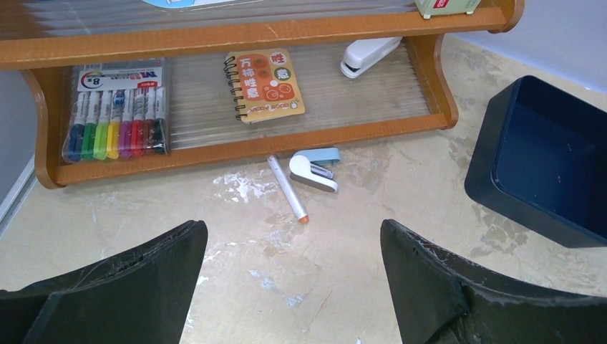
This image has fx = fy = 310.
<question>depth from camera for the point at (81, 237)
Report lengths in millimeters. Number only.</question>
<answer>339</answer>
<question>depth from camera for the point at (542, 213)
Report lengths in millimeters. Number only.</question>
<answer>369</answer>
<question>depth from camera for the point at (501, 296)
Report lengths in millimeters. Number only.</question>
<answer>62</answer>
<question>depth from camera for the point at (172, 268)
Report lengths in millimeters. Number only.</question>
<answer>109</answer>
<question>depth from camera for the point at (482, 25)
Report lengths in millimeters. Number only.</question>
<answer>292</answer>
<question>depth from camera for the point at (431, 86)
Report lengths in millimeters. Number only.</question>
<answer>425</answer>
